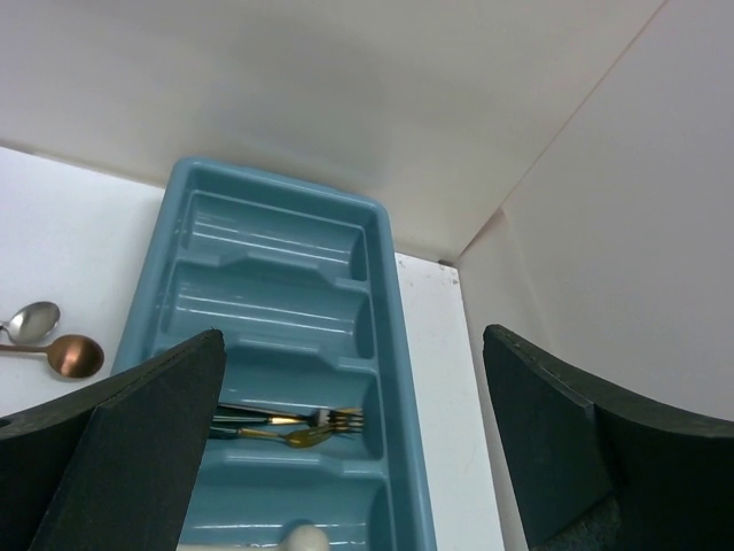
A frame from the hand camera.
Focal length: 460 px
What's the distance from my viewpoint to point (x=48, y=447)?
6.8 centimetres

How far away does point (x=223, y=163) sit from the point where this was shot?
60.1 centimetres

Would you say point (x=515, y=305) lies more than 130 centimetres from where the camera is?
Nope

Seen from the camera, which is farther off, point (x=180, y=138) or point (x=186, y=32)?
Point (x=180, y=138)

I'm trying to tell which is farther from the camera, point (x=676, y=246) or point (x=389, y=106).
Point (x=389, y=106)

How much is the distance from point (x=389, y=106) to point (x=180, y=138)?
28.3 centimetres

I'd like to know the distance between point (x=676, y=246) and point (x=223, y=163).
53.1 centimetres

